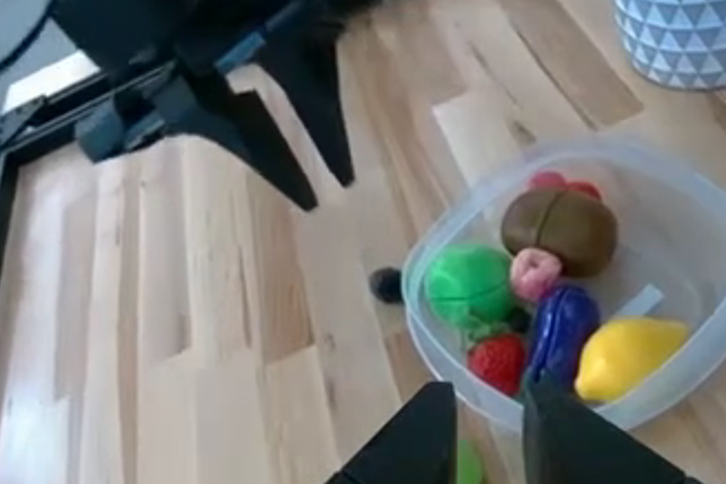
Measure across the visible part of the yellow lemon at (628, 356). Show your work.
True size ≈ 3.2 cm
Endpoints: (602, 325), (645, 376)
Apparent size = √((645 − 602)² + (376 − 325)²) = 67 px
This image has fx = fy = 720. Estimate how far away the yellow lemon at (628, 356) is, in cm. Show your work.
Distance = focal length × true size / apparent size = 720 × 3.2 / 67 = 34.4 cm
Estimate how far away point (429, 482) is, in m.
0.073
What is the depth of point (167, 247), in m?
0.572
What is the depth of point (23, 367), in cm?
54.7
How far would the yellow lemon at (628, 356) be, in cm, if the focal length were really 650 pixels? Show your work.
Distance = focal length × true size / apparent size = 650 × 3.2 / 67 = 31.0 cm
